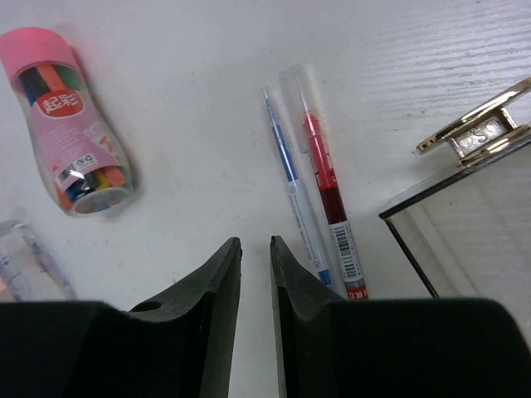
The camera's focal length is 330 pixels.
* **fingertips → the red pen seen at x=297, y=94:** 8.0cm
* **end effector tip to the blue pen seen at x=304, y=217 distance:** 3.6cm
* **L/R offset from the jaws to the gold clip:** right: 7.8cm
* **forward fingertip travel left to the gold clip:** 0.6cm
